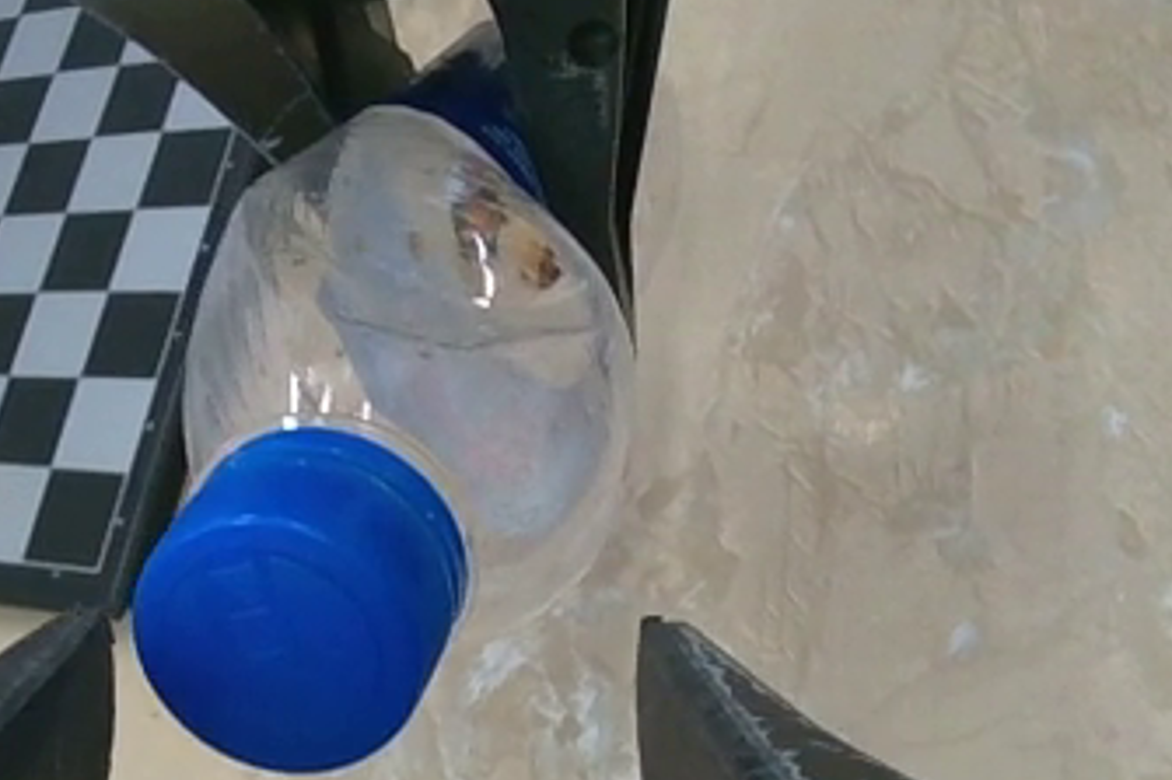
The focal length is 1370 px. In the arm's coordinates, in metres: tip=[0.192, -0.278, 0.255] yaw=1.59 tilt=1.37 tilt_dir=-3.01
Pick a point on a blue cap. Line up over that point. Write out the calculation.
Blue cap: pixel (302, 592)
Where the gripper would land: (370, 655)
Gap right in the image ≈ 0.003 m
Gap up in the image ≈ 0.000 m
Image right, in the arm's axes = (cos(yaw), sin(yaw)) = (cos(1.59), sin(1.59)) = (-0.019, 1.000)
Image up, in the arm's axes = (-sin(yaw), cos(yaw)) = (-1.000, -0.019)
Move = gap right × image right + gap up × image up = 0.003 × (-0.019, 1.000) + 0.000 × (-1.000, -0.019) = (0.000, 0.003) m
Target = tip + move = (0.192, -0.278) + (0.000, 0.003) = (0.192, -0.275) m
Distance to move = √(0.000² + 0.003²) = 0.003 m
Lined up already (within 0.02 m)? 0.003 < 0.02, so yes
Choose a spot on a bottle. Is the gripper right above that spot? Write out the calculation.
Bottle: pixel (411, 351)
Where the gripper would land: (370, 655)
Gap right in the image ≈ 0.001 m
Gap up in the image ≈ 0.043 m
Image right, in the arm's axes = (cos(yaw), sin(yaw)) = (cos(1.59), sin(1.59)) = (-0.019, 1.000)
Image up, in the arm's axes = (-sin(yaw), cos(yaw)) = (-1.000, -0.019)
Move = gap right × image right + gap up × image up = 0.001 × (-0.019, 1.000) + 0.043 × (-1.000, -0.019) = (-0.043, 0.000) m
Target = tip + move = (0.192, -0.278) + (-0.043, 0.000) = (0.149, -0.278) m
Distance to move = √((-0.043)² + 0.000²) = 0.043 m
Lined up (within 0.02 m)? 0.043 ≥ 0.02, so no
